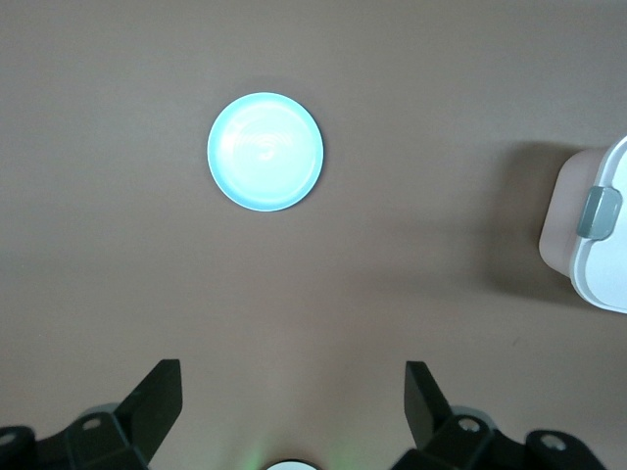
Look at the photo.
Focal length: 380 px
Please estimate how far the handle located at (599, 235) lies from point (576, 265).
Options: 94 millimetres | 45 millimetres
45 millimetres
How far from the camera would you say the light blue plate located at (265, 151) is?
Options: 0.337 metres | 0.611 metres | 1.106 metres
0.611 metres
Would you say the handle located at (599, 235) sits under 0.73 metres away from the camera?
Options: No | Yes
Yes
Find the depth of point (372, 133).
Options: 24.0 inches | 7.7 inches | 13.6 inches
24.0 inches
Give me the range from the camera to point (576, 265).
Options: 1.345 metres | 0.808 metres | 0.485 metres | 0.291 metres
0.485 metres
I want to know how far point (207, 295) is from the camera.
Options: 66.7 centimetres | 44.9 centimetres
66.7 centimetres
